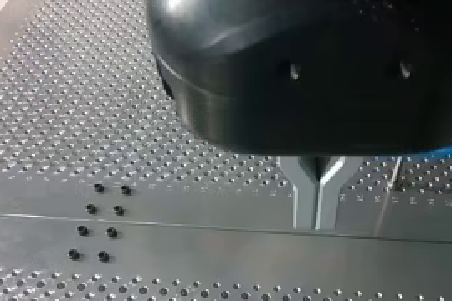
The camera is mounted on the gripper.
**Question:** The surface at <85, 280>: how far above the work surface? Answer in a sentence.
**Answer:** Relative to the work surface, the height of the surface at <85, 280> is 0 millimeters.

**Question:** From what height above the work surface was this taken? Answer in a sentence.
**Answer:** The camera is 442 millimeters above the work surface.

